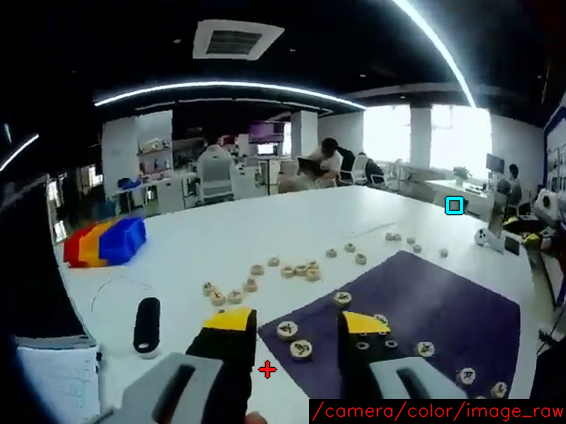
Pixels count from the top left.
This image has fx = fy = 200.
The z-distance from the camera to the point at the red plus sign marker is 17.4 cm.
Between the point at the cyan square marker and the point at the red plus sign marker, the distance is 300.3 cm.
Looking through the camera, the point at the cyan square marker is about 196.0 cm away.
